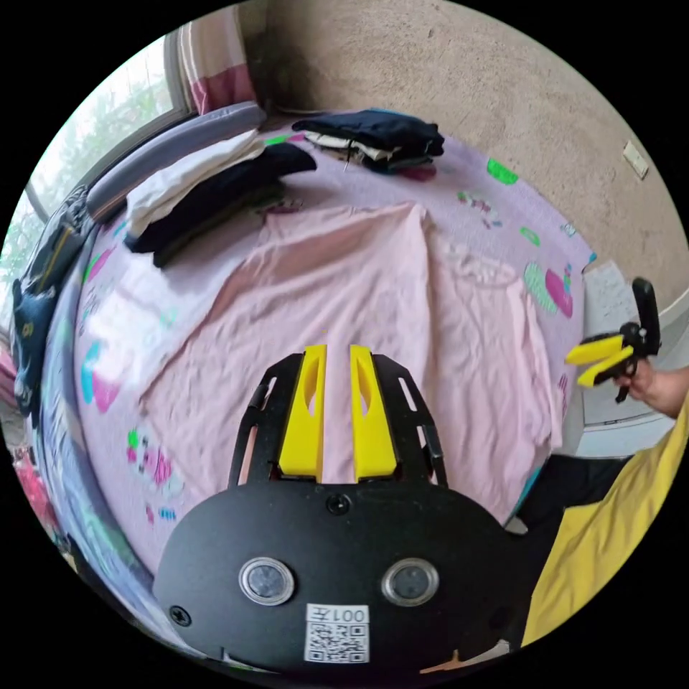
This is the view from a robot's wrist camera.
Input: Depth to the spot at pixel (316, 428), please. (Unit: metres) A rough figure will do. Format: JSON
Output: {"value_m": 0.07}
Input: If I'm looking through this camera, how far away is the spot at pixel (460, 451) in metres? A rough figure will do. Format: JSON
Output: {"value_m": 0.19}
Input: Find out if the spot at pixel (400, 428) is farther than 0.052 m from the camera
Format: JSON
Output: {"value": true}
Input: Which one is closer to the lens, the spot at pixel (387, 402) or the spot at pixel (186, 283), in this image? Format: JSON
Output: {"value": "spot at pixel (387, 402)"}
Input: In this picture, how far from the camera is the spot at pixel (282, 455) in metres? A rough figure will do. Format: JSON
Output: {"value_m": 0.06}
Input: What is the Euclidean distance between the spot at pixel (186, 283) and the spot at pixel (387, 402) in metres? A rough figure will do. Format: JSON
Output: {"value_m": 0.35}
